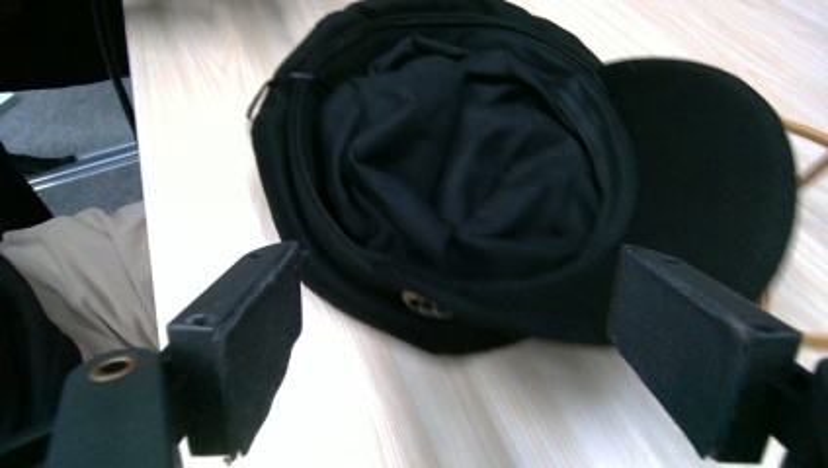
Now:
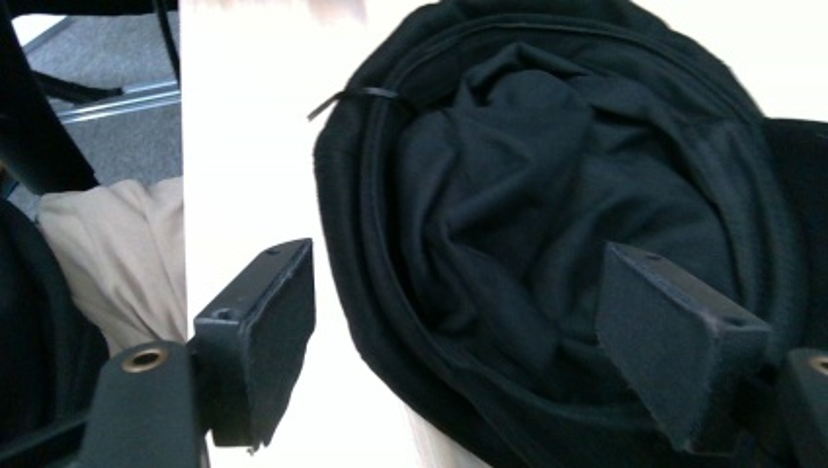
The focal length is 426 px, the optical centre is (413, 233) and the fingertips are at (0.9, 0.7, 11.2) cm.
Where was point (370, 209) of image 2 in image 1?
[298, 163]
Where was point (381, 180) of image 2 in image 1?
[306, 140]
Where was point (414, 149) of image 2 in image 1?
[330, 114]
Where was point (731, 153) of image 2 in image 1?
[583, 96]
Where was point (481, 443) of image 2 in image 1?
[410, 330]
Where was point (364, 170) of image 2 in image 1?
[290, 133]
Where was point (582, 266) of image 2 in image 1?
[472, 183]
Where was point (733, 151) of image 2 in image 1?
[584, 94]
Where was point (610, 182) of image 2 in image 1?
[487, 120]
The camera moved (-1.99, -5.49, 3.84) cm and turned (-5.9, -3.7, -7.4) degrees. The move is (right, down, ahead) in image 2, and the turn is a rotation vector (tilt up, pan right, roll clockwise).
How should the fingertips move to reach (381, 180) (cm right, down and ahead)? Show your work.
In image 1: (306, 140)
Lens distortion: small
Corrected for the turn = (306, 140) rotated by (5.9, 3.7, 7.4) degrees = (348, 83)
Disparity in y = 83 − 180 = -97 px
Pixels from centre = 83 − 233 = -150 px
Depth = (focal length × move down − pixels from centre × move ahead) / disparity = (426 × (-5.49) − (-150) × 3.84) / (-97) = (-2338.74 − (-576)) / (-97) = -1762.74 / (-97) = 18.2 cm
Right of the camera = (x − centre x) × depth / focal length = (381 − 413) × 18.2 / 426 = -1.4 cm
Down from the camera = (y − centre y) × depth / focal length = (180 − 233) × 18.2 / 426 = -2.3 cm
Offset = (right, down, depth) − fingertips = (-1.4, -2.3, 18.2) − (0.9, 0.7, 11.2) = (-2.3, -3.0, 7.0) cm
Between the fingers? no
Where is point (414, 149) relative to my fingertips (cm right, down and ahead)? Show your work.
In image 1: (330, 114)
Lens distortion: small
Corrected for the turn = (330, 114) rotated by (5.9, 3.7, 7.4) degrees = (375, 58)
Disparity in y = 58 − 149 = -91 px
Pixels from centre = 58 − 233 = -175 px
Depth = (focal length × move down − pixels from centre × move ahead) / disparity = (426 × (-5.49) − (-175) × 3.84) / (-91) = (-2338.74 − (-672)) / (-91) = -1666.74 / (-91) = 18.3 cm
Right of the camera = (x − centre x) × depth / focal length = (414 − 413) × 18.3 / 426 = 0.0 cm
Down from the camera = (y − centre y) × depth / focal length = (149 − 233) × 18.3 / 426 = -3.6 cm
Offset = (right, down, depth) − fingertips = (0.0, -3.6, 18.3) − (0.9, 0.7, 11.2) = (-0.9, -4.3, 7.1) cm
Between the fingers? no
